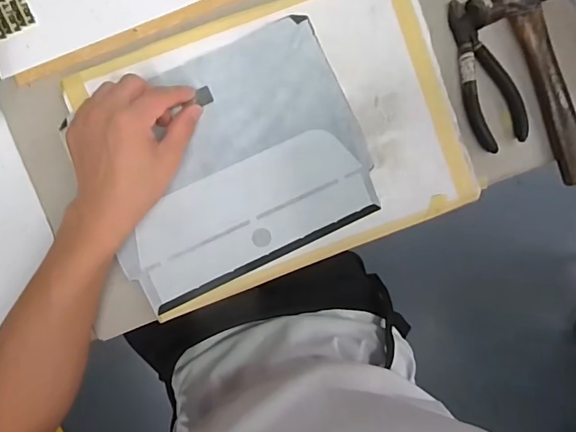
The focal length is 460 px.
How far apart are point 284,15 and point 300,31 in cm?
2.1

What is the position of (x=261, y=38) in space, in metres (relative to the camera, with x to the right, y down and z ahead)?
(-0.026, -0.164, 0.434)

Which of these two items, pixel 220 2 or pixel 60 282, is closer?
pixel 60 282

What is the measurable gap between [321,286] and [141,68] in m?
0.41

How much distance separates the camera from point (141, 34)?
0.43m

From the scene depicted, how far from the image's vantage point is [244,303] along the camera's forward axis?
2.147 ft

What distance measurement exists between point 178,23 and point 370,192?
0.24m

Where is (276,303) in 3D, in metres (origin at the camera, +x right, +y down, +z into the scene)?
(-0.018, 0.130, 0.669)

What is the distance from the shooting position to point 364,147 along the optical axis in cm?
44.0

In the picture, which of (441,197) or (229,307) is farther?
(229,307)

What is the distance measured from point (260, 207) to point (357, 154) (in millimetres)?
103

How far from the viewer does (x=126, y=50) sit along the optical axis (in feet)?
1.39

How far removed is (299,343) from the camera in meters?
0.55

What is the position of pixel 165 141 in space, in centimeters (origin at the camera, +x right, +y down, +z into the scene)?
(-10.5, -6.3, 38.7)

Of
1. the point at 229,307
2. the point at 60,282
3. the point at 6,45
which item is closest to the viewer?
the point at 60,282

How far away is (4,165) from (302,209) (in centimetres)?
27.7

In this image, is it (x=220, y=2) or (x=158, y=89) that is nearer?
(x=158, y=89)

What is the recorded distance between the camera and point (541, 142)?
483 mm

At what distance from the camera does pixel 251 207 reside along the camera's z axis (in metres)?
0.42

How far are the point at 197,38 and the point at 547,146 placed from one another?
1.190 ft

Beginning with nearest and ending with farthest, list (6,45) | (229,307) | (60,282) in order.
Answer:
(60,282) < (6,45) < (229,307)

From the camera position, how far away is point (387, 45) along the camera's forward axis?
45.0cm

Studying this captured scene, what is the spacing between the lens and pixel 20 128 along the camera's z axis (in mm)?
408
